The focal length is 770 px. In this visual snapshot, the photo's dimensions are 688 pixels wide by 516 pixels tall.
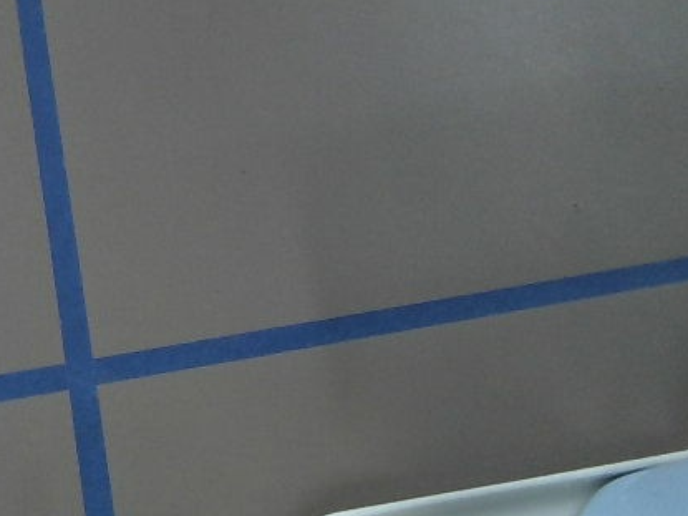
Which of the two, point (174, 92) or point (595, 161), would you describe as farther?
point (595, 161)

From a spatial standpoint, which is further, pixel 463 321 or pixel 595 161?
pixel 595 161

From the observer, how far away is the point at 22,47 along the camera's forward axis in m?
0.304

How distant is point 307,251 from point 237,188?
0.037 meters

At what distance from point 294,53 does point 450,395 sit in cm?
15.3

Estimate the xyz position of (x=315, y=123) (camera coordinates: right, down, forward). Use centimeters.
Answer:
(-1.2, -5.4, 31.8)

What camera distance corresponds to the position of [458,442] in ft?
0.954

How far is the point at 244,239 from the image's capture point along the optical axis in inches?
11.72

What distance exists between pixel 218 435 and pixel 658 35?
0.259 metres

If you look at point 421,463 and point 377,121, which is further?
point 377,121

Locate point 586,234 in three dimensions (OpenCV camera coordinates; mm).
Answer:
(98, -9, 325)

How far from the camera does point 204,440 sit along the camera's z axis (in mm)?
273

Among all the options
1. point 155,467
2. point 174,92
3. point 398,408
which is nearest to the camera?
point 155,467

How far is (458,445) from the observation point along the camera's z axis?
0.952ft

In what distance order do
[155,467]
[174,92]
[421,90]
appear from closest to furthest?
[155,467]
[174,92]
[421,90]

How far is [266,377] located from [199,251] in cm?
5.5

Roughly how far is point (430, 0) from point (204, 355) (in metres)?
0.182

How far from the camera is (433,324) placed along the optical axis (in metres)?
0.302

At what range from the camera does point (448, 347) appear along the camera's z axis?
0.301m

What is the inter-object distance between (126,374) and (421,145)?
15.0cm

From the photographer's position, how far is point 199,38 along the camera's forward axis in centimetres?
31.9

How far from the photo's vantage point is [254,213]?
0.302m

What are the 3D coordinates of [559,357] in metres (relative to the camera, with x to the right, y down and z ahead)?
(0.084, 0.039, 0.308)
